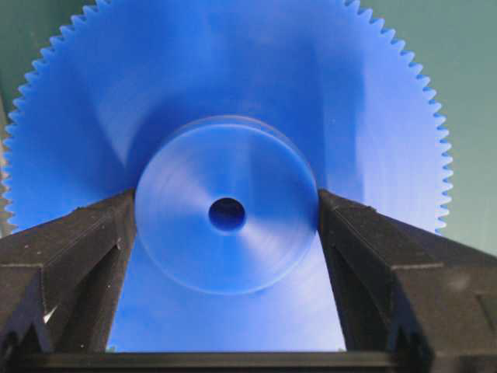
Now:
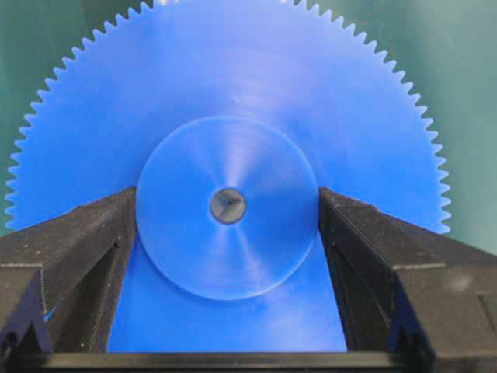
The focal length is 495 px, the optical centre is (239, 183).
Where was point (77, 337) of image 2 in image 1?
on the gripper
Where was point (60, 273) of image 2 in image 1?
on the gripper
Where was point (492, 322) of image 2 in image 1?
on the gripper
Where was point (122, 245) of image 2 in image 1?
on the gripper
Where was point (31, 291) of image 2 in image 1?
on the gripper
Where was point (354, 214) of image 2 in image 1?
on the gripper
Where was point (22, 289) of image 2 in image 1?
on the gripper
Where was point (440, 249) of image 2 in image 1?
on the gripper
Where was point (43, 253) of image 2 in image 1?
on the gripper
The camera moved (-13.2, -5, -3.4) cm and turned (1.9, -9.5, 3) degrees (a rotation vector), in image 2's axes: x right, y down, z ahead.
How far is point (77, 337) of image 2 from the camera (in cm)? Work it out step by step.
Same point in image 1: it moves with the camera, so can't triangulate
Depth: about 12.5 cm
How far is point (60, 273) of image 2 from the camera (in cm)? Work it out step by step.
Same point in image 1: it moves with the camera, so can't triangulate
Depth: about 10.9 cm
